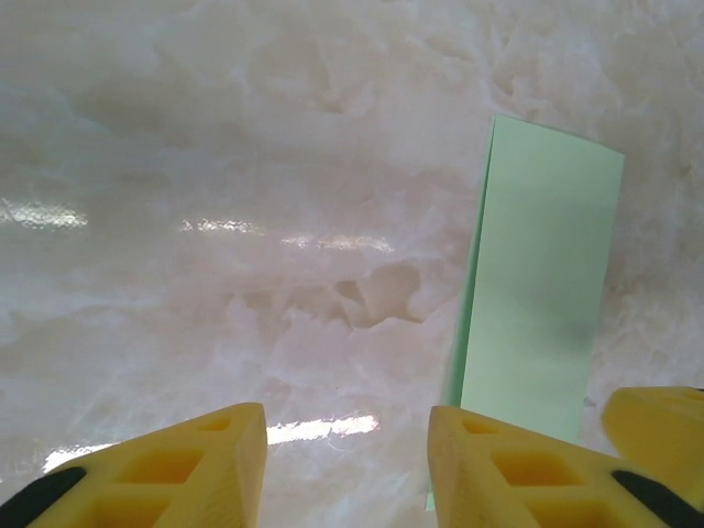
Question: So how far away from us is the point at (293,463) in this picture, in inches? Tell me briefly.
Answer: Its depth is about 6.9 inches.

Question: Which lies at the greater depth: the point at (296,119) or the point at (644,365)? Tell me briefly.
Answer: It's the point at (644,365).

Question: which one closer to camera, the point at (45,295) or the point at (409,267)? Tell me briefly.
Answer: The point at (45,295) is closer to the camera.

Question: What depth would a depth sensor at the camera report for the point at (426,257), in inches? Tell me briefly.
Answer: About 7.4 inches.

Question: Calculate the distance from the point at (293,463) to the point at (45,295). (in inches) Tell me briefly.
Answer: 4.3 inches

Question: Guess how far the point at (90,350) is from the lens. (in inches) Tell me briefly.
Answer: About 5.5 inches from the camera.

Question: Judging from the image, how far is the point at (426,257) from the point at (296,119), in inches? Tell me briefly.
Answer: I'd say 3.1 inches.

